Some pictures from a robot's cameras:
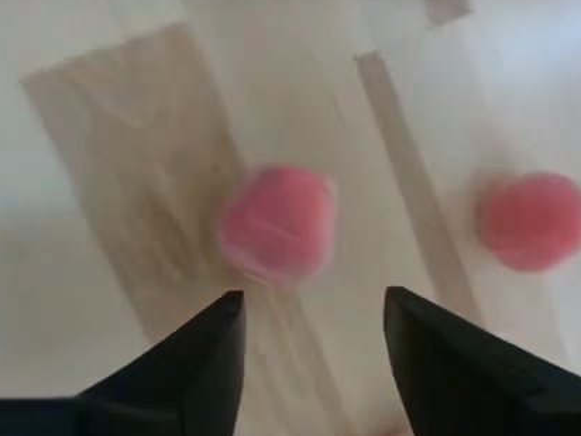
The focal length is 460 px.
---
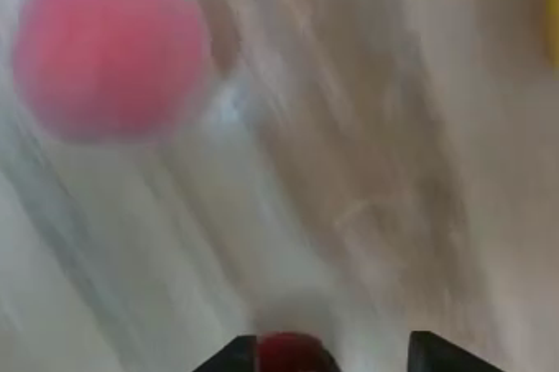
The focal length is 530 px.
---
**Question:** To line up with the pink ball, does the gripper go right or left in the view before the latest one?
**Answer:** right

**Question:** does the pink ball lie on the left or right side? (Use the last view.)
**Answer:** left

